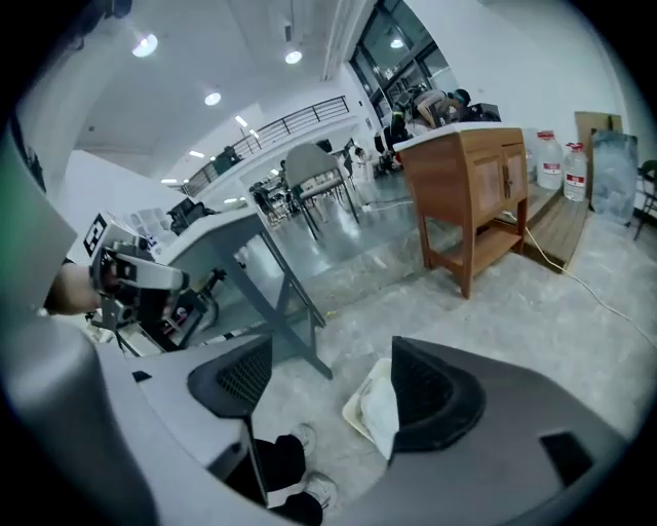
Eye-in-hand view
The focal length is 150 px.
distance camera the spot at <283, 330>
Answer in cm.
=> About 47.8 cm.
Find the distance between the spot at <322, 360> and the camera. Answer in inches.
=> About 29.1 in.
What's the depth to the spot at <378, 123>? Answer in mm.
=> About 4260 mm.
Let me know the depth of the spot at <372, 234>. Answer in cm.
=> About 107.0 cm.
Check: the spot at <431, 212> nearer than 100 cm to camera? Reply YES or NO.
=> YES.
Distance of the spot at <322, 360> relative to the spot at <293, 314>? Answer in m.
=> About 0.309 m.
